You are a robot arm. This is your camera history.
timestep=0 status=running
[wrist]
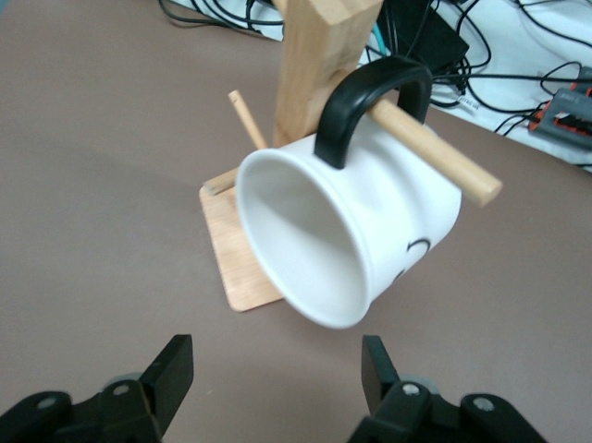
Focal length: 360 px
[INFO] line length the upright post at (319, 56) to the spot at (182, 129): 381 mm
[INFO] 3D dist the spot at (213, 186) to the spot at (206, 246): 226 mm
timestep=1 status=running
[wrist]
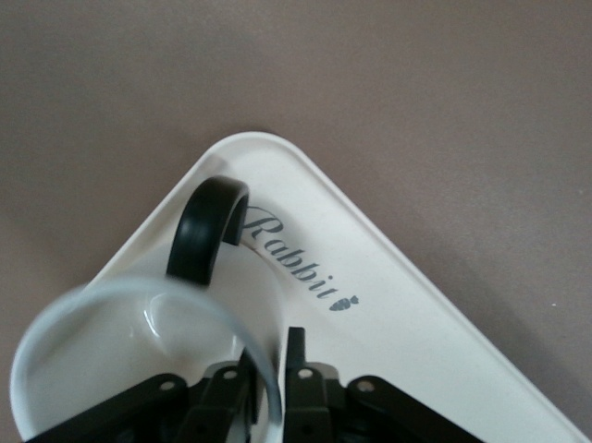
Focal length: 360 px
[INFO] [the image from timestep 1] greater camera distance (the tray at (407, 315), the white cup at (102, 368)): The tray
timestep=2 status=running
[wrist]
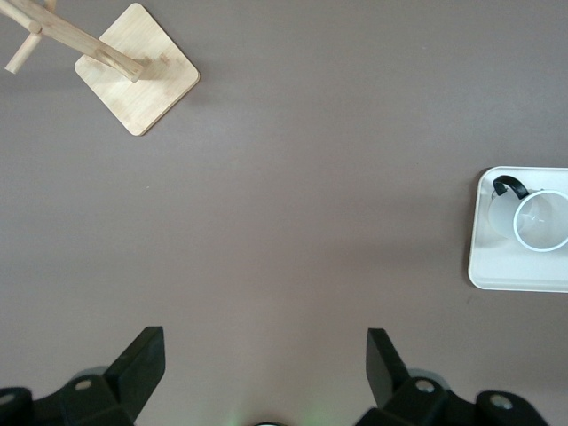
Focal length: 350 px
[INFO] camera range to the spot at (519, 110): 575 mm
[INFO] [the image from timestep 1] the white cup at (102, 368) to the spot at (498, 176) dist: 223 mm
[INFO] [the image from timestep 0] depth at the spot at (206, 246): 437 mm
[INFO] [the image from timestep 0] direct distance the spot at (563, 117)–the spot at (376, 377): 558 mm
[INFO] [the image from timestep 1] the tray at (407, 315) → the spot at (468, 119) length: 110 mm
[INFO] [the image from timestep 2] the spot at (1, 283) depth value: 674 mm
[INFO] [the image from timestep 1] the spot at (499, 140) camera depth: 182 mm
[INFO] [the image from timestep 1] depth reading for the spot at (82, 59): 182 mm
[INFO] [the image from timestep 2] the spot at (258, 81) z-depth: 589 mm
